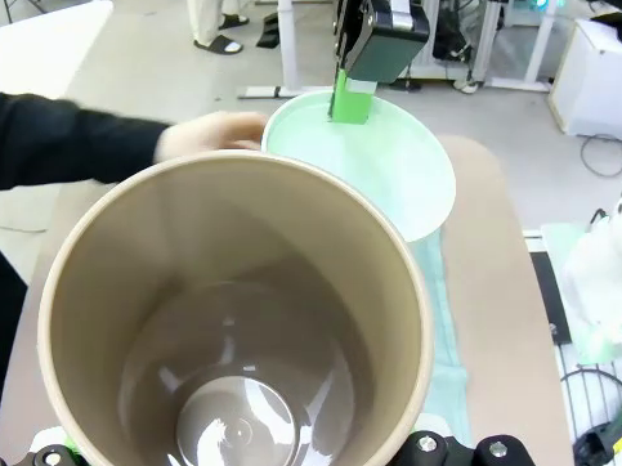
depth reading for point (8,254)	1.51 metres
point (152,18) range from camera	2.57 metres
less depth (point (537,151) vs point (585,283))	point (585,283)
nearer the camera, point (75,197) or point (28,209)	point (75,197)
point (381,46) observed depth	0.21 metres
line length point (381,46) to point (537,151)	1.92 metres
